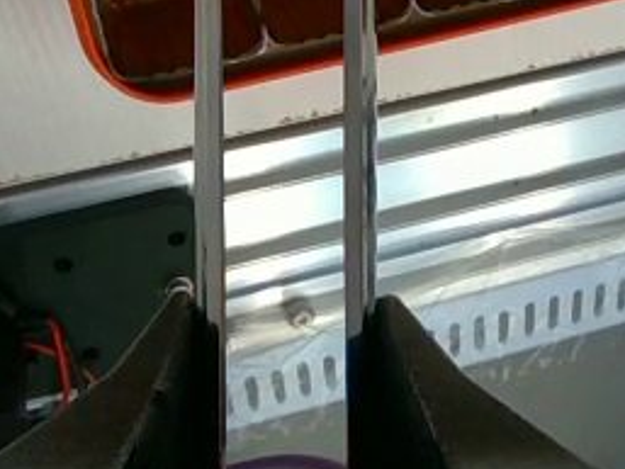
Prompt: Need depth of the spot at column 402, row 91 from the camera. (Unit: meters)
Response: About 0.339 meters

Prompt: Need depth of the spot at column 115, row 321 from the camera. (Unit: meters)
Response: About 0.355 meters

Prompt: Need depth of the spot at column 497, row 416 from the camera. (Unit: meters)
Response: About 0.096 meters

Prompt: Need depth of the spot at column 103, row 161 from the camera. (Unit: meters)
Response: About 0.324 meters

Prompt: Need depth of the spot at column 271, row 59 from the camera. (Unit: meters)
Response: About 0.263 meters

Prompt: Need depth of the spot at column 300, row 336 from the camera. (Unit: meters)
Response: About 0.382 meters

